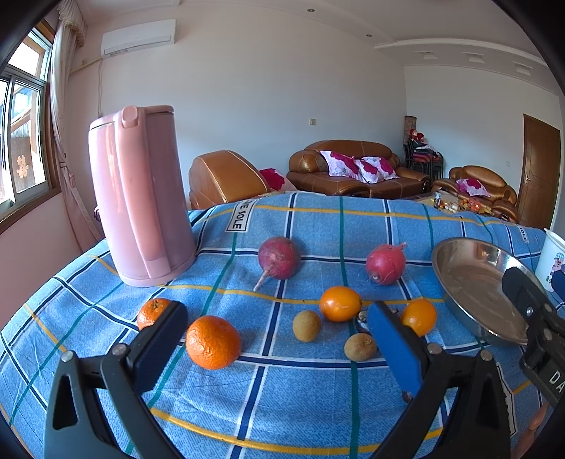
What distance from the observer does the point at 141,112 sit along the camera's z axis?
0.138 meters

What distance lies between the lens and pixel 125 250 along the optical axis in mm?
227

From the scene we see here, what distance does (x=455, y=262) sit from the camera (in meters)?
0.254

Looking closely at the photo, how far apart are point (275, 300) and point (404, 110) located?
15.891 ft

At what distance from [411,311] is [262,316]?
0.149m

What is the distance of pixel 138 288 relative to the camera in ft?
0.829

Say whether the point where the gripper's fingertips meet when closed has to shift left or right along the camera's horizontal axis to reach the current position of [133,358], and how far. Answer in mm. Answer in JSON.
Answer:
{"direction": "left", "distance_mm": 51}

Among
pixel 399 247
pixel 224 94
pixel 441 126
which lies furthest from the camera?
pixel 441 126

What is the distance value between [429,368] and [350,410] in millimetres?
104

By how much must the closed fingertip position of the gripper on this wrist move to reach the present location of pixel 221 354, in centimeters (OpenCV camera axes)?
(-4.2, 5.1, 1.4)

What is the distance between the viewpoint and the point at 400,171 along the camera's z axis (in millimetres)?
2889

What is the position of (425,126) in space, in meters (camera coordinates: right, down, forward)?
(2.965, -2.272, 3.074)

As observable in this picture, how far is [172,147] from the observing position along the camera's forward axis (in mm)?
234

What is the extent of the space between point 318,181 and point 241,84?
1.423m

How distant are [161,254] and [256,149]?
2.413 m

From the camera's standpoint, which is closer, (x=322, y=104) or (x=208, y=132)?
(x=208, y=132)

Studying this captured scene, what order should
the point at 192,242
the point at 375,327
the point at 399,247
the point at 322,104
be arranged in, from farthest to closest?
1. the point at 322,104
2. the point at 192,242
3. the point at 399,247
4. the point at 375,327

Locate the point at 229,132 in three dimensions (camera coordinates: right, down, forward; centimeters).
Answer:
(-51.9, -119.8, 212.7)

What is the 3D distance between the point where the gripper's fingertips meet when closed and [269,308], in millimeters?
98

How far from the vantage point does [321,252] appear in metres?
0.302

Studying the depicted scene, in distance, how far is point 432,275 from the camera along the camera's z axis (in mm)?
248

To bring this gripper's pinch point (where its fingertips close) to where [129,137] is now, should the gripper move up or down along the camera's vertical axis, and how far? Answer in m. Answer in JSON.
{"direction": "up", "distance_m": 0.121}

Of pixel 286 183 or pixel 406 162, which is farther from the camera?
pixel 406 162

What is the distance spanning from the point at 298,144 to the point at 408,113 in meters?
2.967

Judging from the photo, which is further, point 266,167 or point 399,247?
point 266,167

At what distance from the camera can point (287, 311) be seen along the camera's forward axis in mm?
218

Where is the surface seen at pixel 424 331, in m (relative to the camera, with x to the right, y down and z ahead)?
(0.140, 0.085, 0.156)
